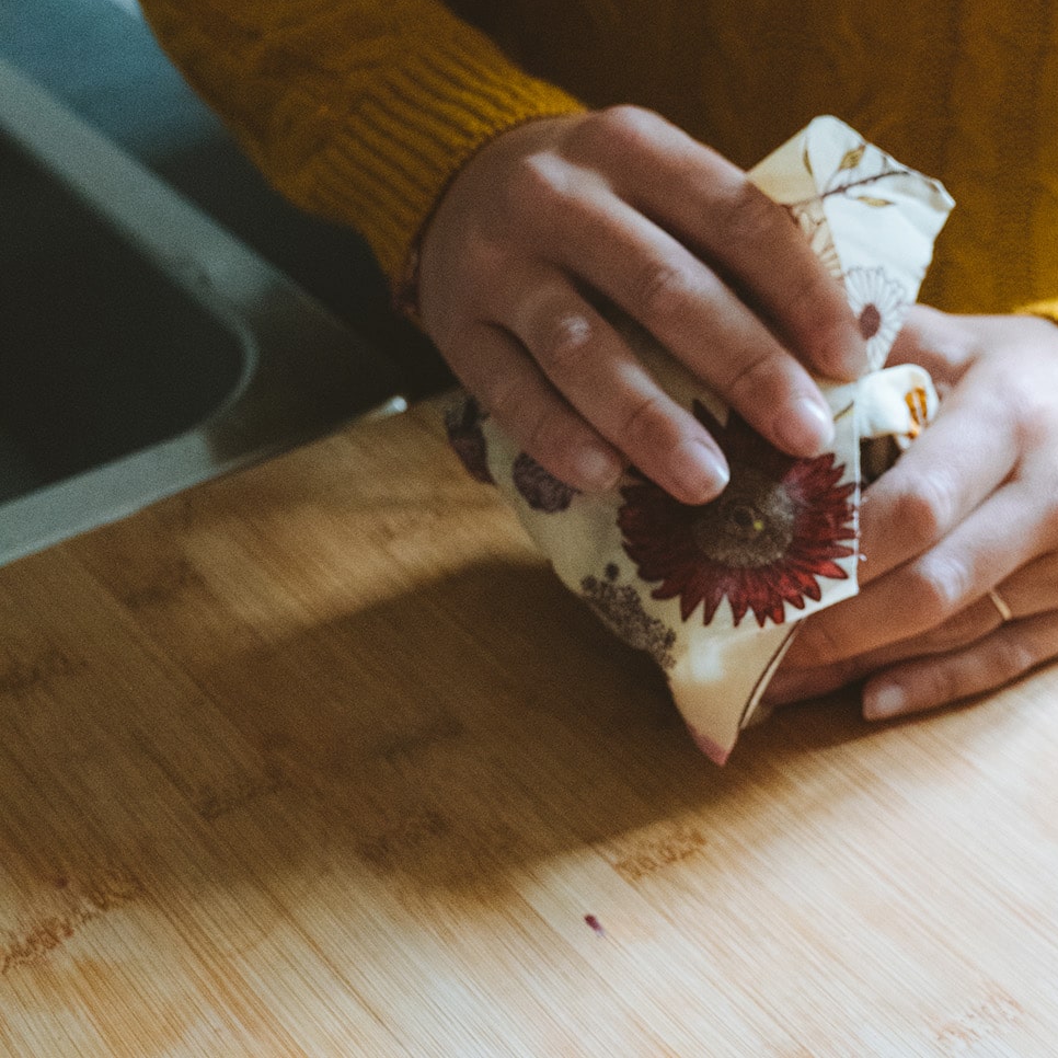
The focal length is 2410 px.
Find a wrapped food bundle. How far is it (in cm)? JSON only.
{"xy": [770, 494], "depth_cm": 69.9}
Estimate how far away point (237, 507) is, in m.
0.782
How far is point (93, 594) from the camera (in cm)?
74.0
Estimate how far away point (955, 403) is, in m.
0.731
